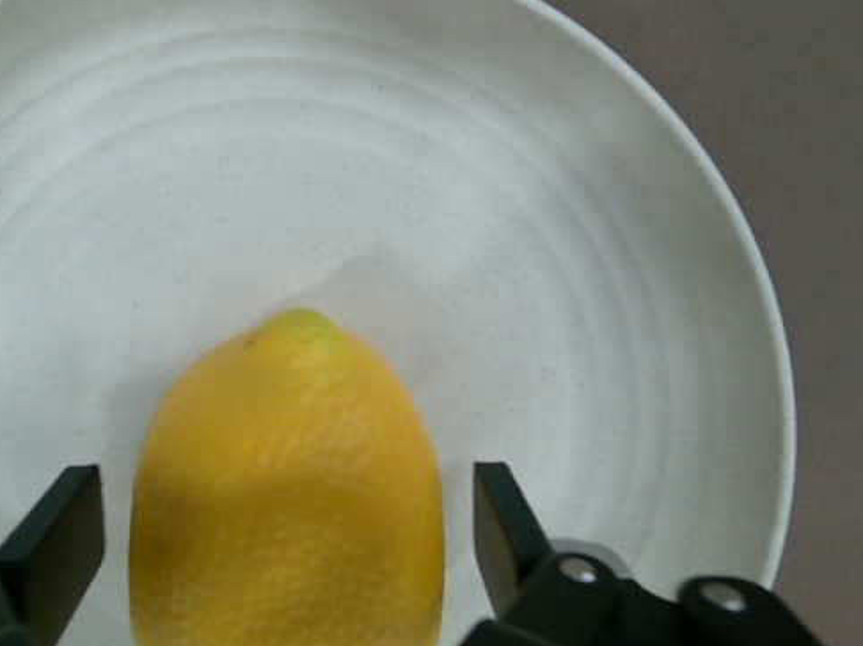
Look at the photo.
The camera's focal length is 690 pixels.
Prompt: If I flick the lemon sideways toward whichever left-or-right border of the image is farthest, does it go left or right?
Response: Right.

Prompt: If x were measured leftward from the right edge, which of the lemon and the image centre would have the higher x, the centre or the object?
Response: The object.

